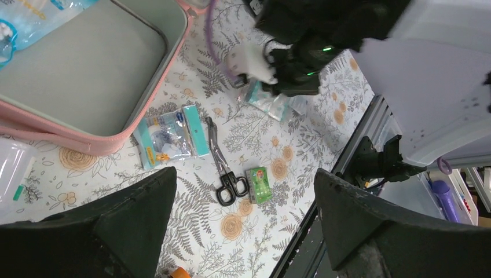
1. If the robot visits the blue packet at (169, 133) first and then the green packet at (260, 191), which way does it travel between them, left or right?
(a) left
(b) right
b
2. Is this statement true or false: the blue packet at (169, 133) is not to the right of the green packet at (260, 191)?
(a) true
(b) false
a
